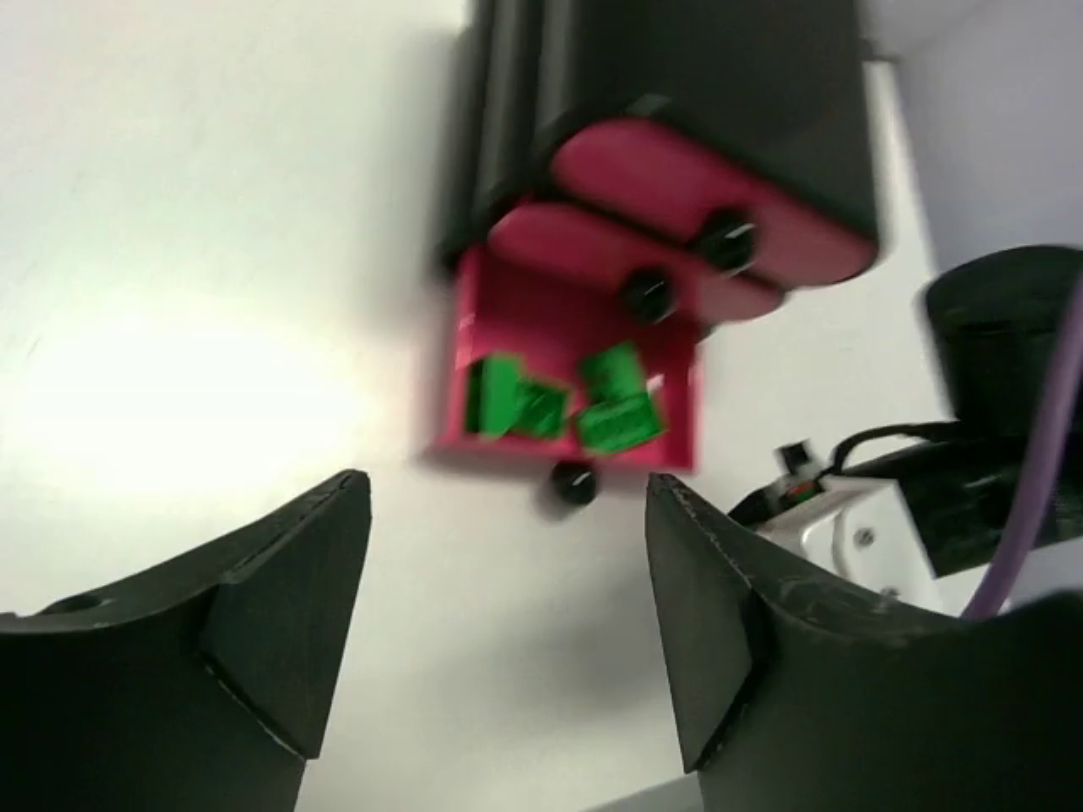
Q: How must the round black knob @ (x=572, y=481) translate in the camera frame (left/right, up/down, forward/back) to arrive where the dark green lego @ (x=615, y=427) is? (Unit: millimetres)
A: 28 millimetres right, then 31 millimetres up, then 27 millimetres forward.
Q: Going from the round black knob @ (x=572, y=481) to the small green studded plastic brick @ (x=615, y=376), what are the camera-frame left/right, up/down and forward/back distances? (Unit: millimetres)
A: 27 millimetres right, then 61 millimetres up, then 22 millimetres forward.
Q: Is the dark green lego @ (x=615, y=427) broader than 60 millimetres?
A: No.
